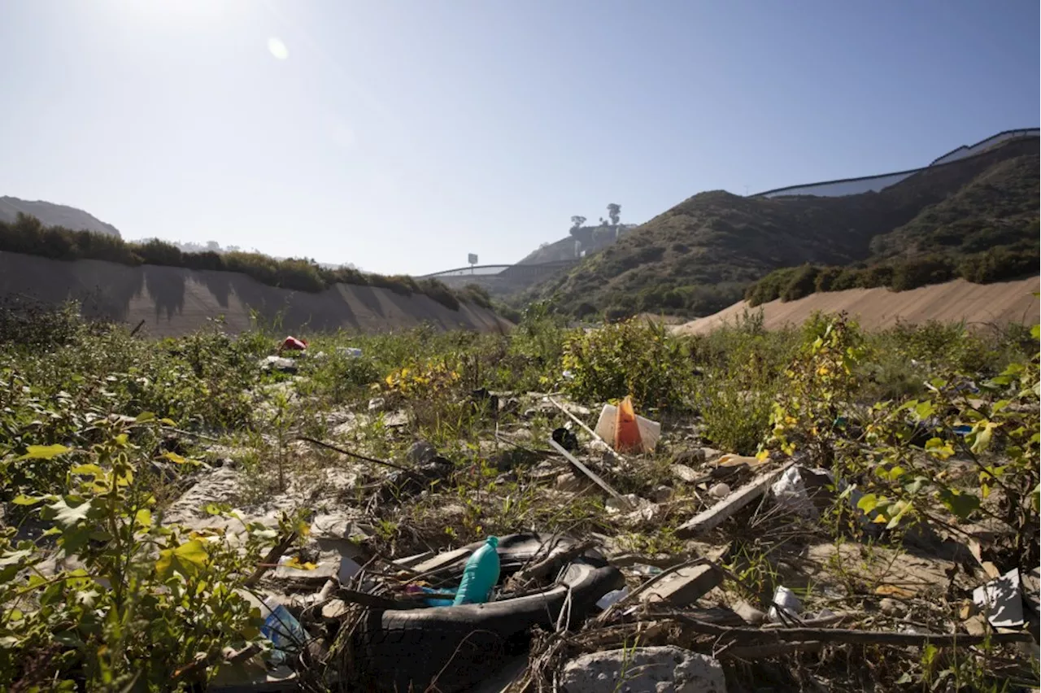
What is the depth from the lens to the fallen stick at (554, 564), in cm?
212.3
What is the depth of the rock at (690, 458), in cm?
389.1
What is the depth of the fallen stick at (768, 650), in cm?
167.4
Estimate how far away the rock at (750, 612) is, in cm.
193.2
